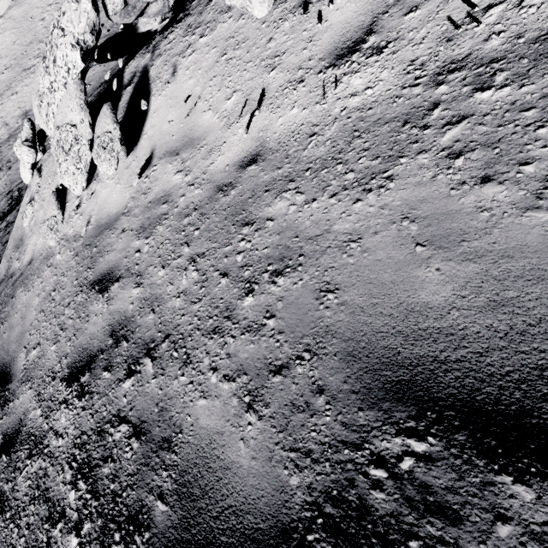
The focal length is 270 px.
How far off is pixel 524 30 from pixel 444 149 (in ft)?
3.22

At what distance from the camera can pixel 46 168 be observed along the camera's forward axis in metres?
6.32

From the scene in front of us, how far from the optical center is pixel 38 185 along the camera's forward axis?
629 cm

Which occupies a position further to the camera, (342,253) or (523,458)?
(342,253)

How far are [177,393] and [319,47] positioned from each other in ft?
11.3

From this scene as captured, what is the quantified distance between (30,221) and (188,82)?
5240mm

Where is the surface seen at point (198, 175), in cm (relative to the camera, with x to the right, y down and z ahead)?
(-90, -117, 325)

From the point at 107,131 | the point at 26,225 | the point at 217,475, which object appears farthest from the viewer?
the point at 26,225

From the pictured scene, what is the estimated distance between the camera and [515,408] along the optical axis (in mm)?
1094

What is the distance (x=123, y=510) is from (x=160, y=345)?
1.09 meters

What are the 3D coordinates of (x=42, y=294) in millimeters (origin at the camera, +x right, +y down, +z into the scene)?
(-3655, 331, 4324)

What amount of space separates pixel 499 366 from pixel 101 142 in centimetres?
489

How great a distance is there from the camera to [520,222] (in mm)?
1361

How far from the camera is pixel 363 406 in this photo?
1369 millimetres

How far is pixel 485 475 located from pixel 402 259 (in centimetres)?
102

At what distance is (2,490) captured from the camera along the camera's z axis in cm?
276

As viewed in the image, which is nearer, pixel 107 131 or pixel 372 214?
pixel 372 214

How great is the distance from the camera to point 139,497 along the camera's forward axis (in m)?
1.81

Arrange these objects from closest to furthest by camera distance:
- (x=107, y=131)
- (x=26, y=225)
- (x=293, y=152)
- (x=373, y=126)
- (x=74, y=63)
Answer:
(x=373, y=126) < (x=293, y=152) < (x=107, y=131) < (x=74, y=63) < (x=26, y=225)

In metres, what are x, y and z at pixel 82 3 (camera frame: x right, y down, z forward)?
(-2.87, -4.06, 4.11)

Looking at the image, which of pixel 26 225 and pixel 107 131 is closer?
pixel 107 131

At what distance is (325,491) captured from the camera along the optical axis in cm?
130

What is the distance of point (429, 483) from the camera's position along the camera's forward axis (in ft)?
3.70
